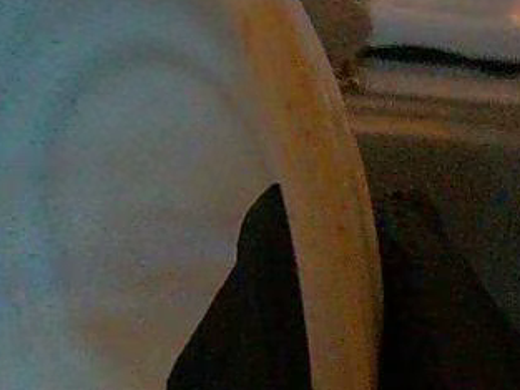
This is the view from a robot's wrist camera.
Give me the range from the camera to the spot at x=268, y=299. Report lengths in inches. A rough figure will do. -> approx. 3in
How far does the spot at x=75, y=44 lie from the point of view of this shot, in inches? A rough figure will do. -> approx. 5in
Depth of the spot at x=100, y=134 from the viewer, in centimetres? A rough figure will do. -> approx. 13cm
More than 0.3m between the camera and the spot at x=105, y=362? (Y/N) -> N
